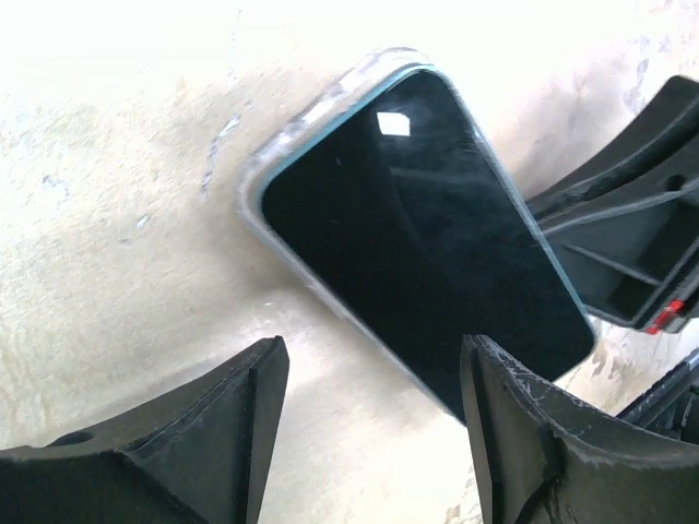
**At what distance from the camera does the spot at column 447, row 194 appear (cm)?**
From where the picture was taken, the spot at column 447, row 194 is about 14.6 cm away.

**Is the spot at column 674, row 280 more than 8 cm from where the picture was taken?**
yes

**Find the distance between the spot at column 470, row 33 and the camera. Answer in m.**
Along the camera's viewing axis, the spot at column 470, row 33 is 0.213 m out.

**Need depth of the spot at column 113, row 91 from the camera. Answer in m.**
Measured from the camera, the spot at column 113, row 91 is 0.141 m away.

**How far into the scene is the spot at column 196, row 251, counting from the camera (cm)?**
Measured from the camera, the spot at column 196, row 251 is 16.0 cm away.

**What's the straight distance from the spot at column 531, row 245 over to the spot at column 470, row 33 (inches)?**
The Euclidean distance from the spot at column 531, row 245 to the spot at column 470, row 33 measures 4.5 in.

